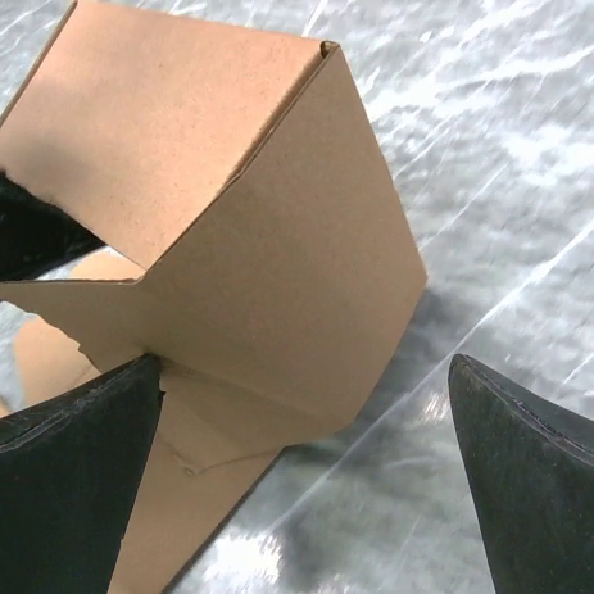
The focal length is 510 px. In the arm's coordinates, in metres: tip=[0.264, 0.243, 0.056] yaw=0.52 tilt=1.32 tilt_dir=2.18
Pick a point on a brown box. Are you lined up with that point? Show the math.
Brown box: pixel (209, 146)
Where the gripper would land if it went straight down: (301, 367)
Error right in the image ≈ 0.004 m
Error up in the image ≈ 0.029 m
Image right, in the arm's axes = (cos(yaw), sin(yaw)) = (cos(0.52), sin(0.52)) = (0.868, 0.497)
Image up, in the arm's axes = (-sin(yaw), cos(yaw)) = (-0.497, 0.868)
Move = error right * image right + error up * image up = 0.004 * (0.868, 0.497) + 0.029 * (-0.497, 0.868) = (-0.011, 0.027) m
Target = tip + move = (0.264, 0.243) + (-0.011, 0.027) = (0.253, 0.270) m
Length of the move = sqrt((-0.011)^2 + 0.027^2) = 0.029 m
Lined up (within 0.02 m)? 0.029 >= 0.02, so no
